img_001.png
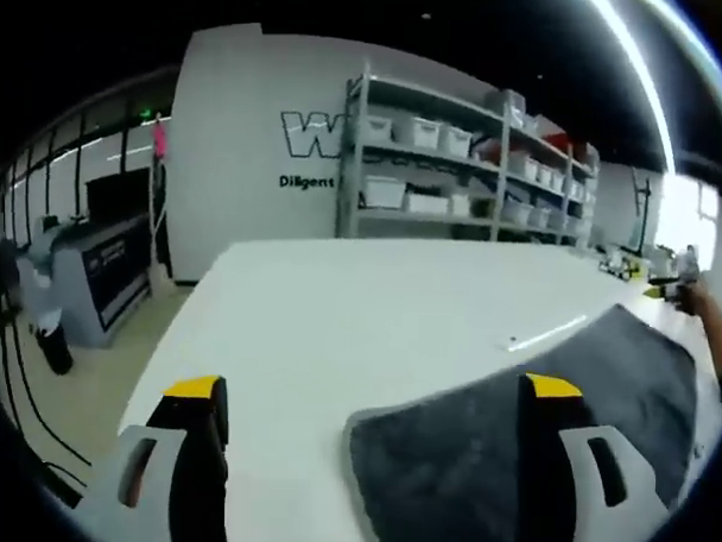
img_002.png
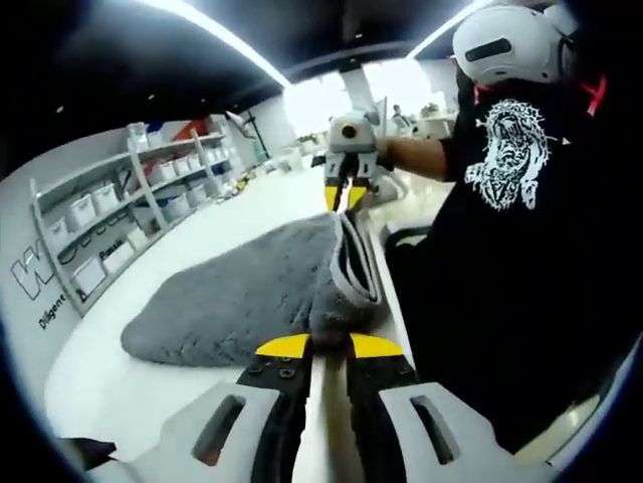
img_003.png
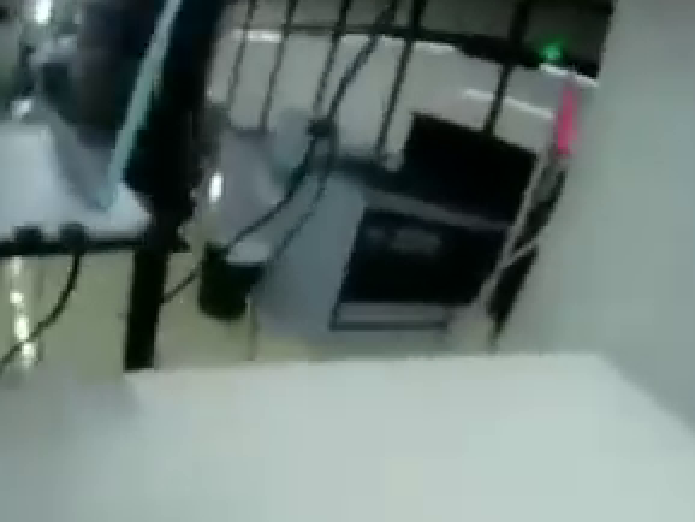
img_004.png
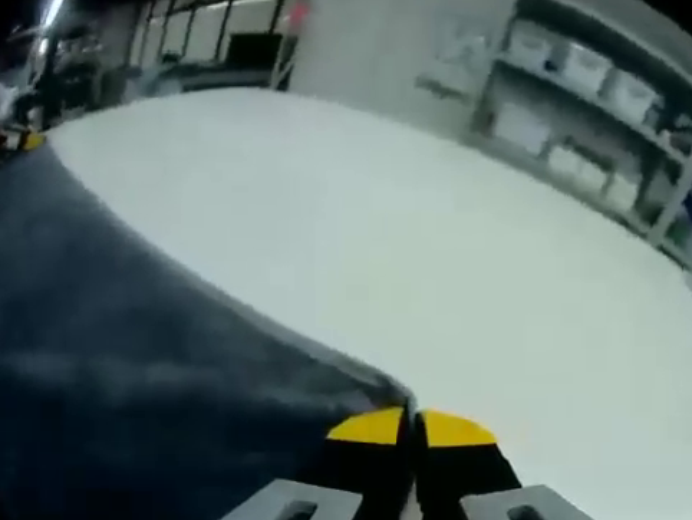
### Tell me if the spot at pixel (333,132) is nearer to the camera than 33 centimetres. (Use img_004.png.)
no

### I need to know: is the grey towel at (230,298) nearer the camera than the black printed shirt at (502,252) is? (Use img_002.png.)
no

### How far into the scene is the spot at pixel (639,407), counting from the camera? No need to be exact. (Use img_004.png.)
12 centimetres

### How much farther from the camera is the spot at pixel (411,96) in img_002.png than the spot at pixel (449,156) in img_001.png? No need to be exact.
258 centimetres

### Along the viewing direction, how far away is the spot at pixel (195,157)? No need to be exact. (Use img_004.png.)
31 centimetres

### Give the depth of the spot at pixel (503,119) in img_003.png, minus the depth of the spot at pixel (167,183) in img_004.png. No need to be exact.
323 centimetres

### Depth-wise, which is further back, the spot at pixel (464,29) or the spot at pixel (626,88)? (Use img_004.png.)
the spot at pixel (464,29)

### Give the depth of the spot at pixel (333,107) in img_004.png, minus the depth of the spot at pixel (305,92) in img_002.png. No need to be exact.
-405 centimetres

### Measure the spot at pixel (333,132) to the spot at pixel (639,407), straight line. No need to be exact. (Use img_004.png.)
56 centimetres

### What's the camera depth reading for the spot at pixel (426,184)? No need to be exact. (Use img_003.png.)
254 centimetres

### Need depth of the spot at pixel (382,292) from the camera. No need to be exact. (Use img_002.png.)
17 centimetres

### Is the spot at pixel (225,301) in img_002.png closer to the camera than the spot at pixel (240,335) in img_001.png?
yes

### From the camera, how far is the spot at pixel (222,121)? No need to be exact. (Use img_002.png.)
447 centimetres

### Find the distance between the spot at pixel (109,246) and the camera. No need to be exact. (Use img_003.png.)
26 centimetres

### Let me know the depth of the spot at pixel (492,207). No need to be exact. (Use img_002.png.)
16 centimetres

